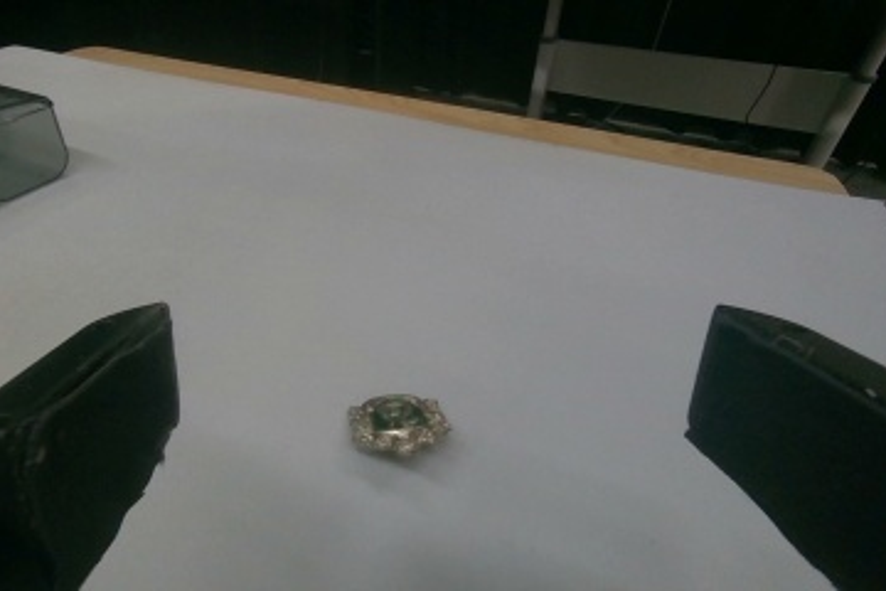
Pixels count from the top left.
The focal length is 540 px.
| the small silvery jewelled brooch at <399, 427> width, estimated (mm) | 35 |
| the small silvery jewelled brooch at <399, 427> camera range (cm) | 18 |
